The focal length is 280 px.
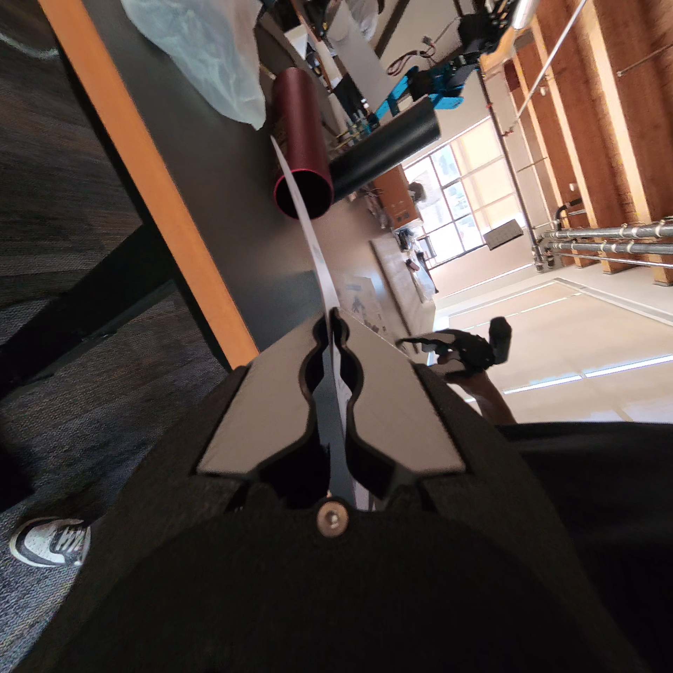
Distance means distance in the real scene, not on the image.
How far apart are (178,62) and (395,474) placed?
0.32 m

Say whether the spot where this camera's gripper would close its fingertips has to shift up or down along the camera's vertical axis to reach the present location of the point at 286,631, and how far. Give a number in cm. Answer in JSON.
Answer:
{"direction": "down", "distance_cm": 5.6}

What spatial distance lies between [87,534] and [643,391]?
319.0cm

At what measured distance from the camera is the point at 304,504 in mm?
198

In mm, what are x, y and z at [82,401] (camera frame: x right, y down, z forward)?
(-869, 224, 966)

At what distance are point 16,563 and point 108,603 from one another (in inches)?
47.56

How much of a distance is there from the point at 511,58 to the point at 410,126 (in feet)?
23.15

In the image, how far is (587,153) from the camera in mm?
3921

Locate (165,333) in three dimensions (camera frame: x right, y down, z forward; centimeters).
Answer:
(-78.8, -1.5, 130.4)

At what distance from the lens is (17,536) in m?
0.73

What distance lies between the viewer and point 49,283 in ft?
3.26

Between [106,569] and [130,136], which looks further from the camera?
[130,136]

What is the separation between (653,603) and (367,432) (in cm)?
25.9

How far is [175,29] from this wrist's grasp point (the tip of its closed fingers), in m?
0.23

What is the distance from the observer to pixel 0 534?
734mm

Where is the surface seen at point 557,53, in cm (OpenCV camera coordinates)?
(291.6, -373.3, 371.9)

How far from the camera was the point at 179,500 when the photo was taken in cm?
5.8

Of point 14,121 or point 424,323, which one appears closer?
point 424,323

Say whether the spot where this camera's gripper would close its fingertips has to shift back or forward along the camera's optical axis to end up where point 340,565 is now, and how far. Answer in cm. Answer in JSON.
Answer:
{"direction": "back", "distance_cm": 10.7}

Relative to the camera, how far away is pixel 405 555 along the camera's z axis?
4.7 centimetres

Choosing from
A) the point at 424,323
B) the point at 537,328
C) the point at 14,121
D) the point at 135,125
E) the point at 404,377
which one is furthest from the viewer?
the point at 537,328

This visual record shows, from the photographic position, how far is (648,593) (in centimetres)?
18.1

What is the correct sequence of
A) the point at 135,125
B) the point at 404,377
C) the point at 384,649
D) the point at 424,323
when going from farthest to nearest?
the point at 424,323 → the point at 135,125 → the point at 404,377 → the point at 384,649

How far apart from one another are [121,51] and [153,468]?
0.866 feet

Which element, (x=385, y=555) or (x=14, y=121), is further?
(x=14, y=121)

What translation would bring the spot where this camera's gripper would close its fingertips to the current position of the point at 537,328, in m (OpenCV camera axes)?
(2.694, -0.096, 3.639)

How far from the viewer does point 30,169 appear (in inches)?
40.68
